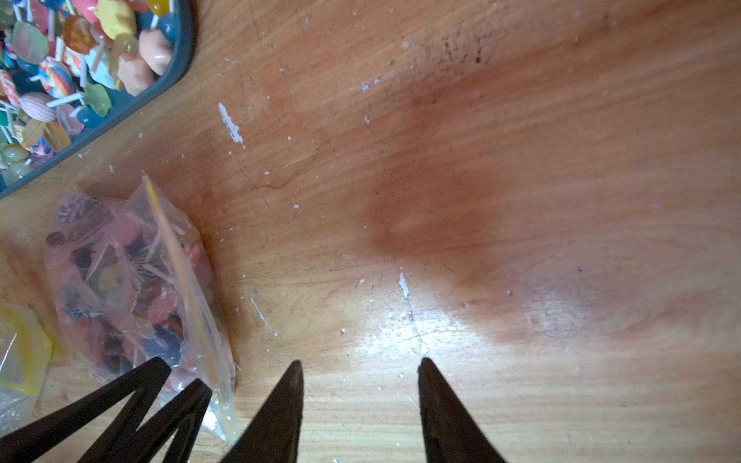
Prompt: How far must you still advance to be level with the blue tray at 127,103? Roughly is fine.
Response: 134 mm

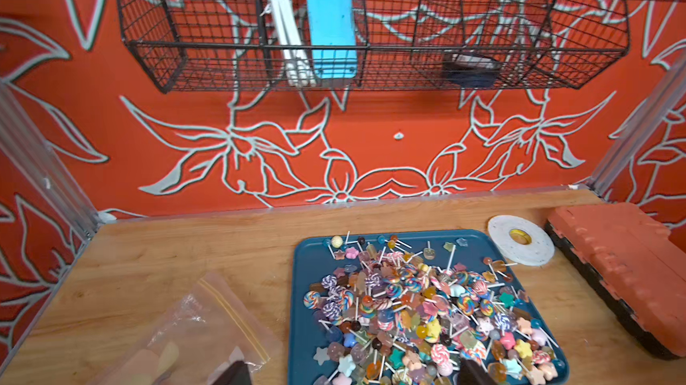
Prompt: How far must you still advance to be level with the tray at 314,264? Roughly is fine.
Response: 327 mm

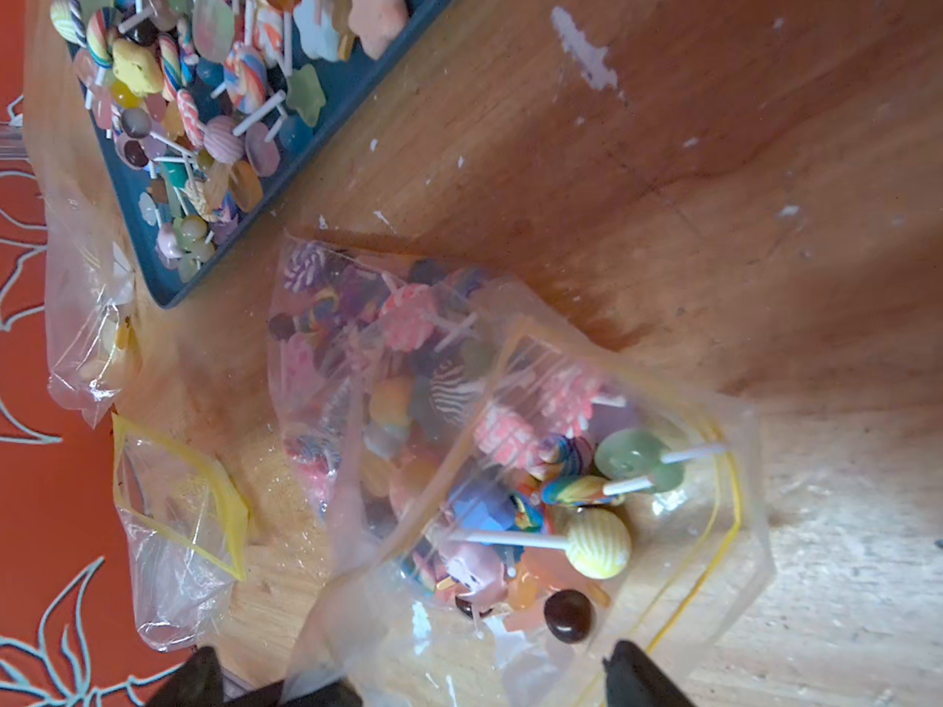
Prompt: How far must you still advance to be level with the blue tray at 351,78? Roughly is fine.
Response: 162 mm

